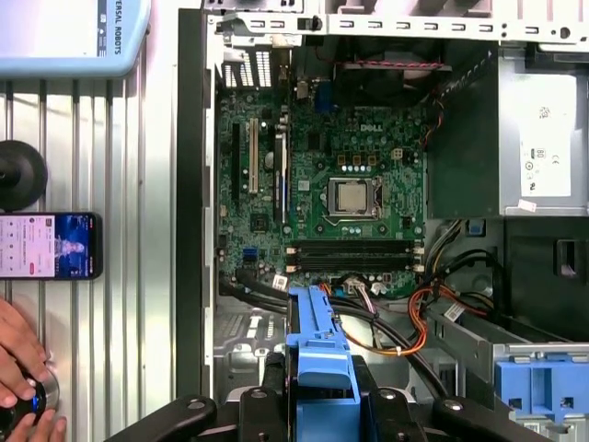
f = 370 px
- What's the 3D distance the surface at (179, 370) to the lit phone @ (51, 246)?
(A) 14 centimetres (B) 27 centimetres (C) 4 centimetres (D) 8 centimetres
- (B)
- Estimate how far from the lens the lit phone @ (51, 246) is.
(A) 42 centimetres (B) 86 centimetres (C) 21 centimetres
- (A)
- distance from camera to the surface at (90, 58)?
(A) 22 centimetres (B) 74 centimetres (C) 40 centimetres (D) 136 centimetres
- (C)
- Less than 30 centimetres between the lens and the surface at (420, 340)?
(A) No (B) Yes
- (A)
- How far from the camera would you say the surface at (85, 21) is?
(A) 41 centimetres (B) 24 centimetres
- (A)
